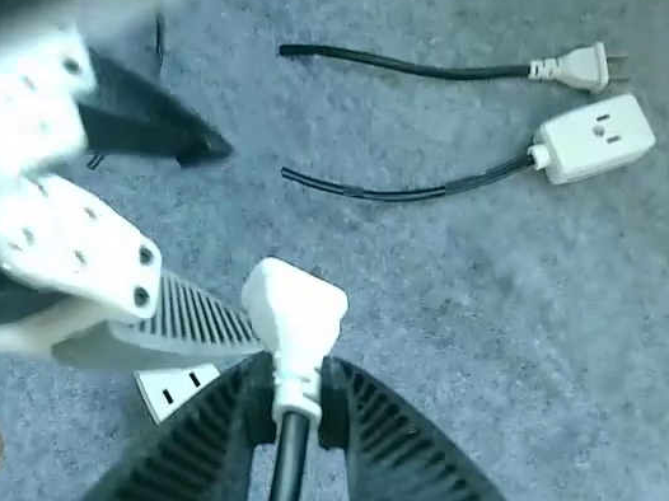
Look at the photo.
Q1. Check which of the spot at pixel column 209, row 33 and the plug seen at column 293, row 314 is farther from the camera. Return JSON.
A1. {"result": "spot at pixel column 209, row 33"}

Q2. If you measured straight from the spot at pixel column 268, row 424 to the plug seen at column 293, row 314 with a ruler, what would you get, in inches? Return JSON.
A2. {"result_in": 0.9}

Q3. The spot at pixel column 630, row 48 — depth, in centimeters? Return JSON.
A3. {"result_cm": 30.8}

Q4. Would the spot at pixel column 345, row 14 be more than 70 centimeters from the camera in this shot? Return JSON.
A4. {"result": false}

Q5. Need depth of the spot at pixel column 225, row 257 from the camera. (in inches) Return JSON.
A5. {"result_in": 10.1}

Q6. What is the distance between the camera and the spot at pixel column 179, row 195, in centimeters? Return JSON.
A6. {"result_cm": 26.1}

